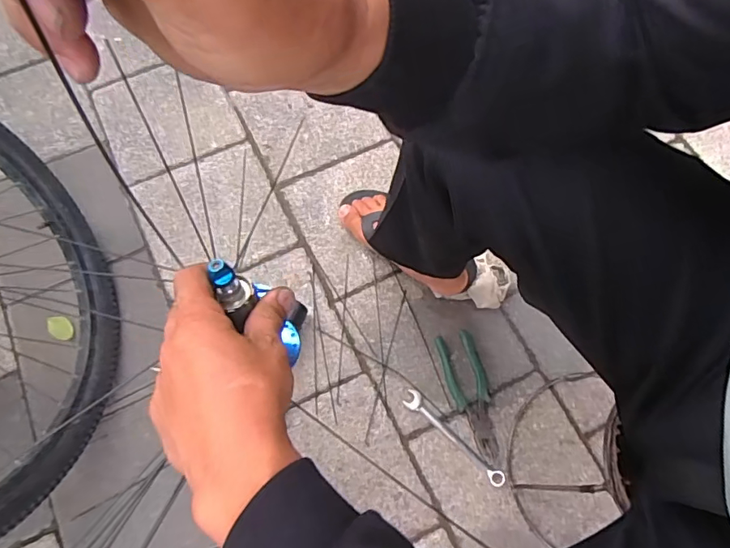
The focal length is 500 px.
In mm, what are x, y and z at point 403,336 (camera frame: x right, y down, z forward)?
(64, 104, 838)

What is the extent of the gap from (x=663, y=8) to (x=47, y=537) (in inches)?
36.34

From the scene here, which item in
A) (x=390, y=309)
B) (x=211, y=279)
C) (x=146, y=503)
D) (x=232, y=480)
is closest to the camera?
(x=232, y=480)

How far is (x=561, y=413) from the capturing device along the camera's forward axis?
788 millimetres

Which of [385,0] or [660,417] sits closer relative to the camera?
[385,0]

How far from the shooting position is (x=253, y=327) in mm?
364

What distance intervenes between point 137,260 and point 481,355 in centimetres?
60.9

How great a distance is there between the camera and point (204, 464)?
11.25 inches

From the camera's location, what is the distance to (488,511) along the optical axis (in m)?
0.738

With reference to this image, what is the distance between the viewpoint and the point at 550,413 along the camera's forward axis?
790 millimetres

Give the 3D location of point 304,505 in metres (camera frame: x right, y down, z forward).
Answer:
(-0.032, 0.122, 0.264)

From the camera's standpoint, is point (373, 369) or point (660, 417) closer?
point (660, 417)

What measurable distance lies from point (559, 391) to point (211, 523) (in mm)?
661

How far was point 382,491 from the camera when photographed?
2.472 ft

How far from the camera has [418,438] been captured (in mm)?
782

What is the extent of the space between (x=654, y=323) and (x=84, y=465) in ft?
2.582

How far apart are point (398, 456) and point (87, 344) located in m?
0.503

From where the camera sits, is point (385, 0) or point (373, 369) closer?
point (385, 0)

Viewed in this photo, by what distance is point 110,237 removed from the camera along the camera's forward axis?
2.802ft

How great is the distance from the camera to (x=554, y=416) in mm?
788

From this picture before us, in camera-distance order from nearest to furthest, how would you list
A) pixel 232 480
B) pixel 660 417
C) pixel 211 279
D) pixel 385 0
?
pixel 385 0, pixel 232 480, pixel 211 279, pixel 660 417

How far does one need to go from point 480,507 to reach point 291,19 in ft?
2.454

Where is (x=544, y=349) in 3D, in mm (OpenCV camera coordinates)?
(296, 125, 827)
